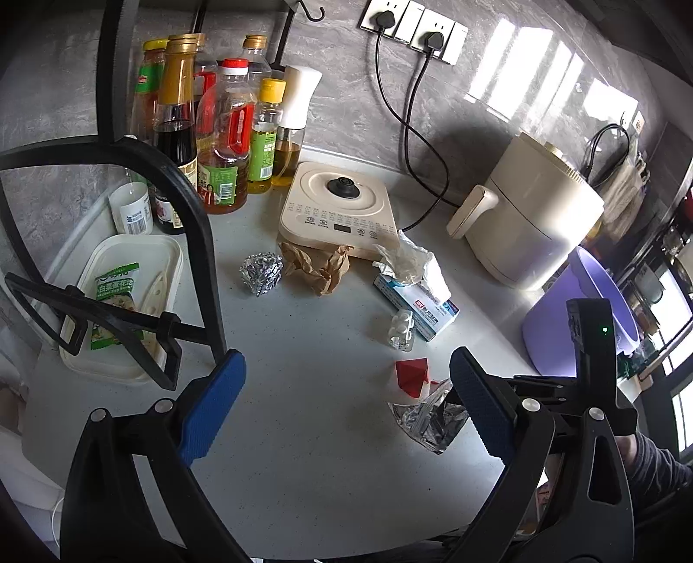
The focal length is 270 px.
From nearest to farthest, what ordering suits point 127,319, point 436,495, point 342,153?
point 127,319
point 436,495
point 342,153

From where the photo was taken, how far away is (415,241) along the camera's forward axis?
447 millimetres

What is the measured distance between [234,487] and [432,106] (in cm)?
61.0

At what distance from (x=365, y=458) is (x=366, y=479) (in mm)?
21

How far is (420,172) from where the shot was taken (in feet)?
1.70

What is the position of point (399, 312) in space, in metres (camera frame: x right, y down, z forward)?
(0.063, 0.040, 0.304)

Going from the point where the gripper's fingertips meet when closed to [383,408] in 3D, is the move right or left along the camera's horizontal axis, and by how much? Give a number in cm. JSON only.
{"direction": "right", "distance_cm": 3.8}

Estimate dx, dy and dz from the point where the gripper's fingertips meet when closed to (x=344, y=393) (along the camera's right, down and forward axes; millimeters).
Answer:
(0, 77, 111)

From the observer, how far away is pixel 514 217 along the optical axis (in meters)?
0.38

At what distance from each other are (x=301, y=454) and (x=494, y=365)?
0.910 feet

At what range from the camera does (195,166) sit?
26.6cm

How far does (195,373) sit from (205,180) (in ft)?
0.80

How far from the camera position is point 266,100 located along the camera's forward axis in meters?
0.30

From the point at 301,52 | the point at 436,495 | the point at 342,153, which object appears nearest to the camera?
the point at 436,495

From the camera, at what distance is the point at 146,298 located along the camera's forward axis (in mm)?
209

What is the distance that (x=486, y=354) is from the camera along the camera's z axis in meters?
0.32

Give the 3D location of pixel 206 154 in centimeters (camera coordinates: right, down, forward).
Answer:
(-17.6, -15.7, 27.9)

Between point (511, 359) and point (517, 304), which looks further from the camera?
point (517, 304)

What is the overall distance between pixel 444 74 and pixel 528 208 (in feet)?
0.93

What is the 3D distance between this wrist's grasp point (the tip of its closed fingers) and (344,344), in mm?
152

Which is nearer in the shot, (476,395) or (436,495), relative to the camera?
(476,395)

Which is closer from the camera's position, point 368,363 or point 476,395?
point 476,395

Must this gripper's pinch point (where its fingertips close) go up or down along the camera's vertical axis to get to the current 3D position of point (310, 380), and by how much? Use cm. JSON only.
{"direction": "down", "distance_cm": 6.3}

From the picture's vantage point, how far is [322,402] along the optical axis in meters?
0.23

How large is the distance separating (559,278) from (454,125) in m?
0.35

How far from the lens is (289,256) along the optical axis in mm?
305

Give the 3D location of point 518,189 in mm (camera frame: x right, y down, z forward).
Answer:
(293, -149, 366)
